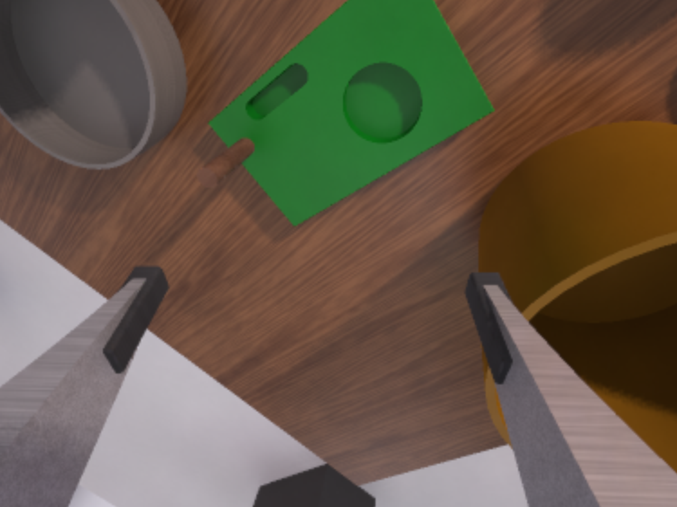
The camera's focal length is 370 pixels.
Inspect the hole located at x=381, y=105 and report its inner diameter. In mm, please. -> 45
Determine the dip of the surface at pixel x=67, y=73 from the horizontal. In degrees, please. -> 0
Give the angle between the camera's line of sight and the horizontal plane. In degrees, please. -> 53
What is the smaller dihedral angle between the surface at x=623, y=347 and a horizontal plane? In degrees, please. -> 84
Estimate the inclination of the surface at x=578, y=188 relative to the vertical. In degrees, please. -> 5
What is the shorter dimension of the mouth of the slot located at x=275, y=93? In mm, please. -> 13
